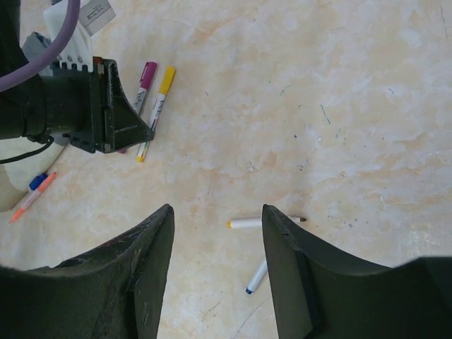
To push the yellow-capped pen at [170, 72] toward the orange pen at [49, 179], which side of the yellow-capped pen at [170, 72] does my hand go on, right or left, from the camera's view?
(1) left
(2) right

(2) right

If the magenta-capped pen at [148, 73] is struck on the side facing toward the orange pen at [49, 179], which way does it get knocked from the camera's view, right or left?
(1) right
(2) left

(1) right

In a top-to-bottom list of what's in the photo, would the yellow-capped pen at [170, 72] be placed after the orange pen at [49, 179]?
(1) yes
(2) no

(2) no

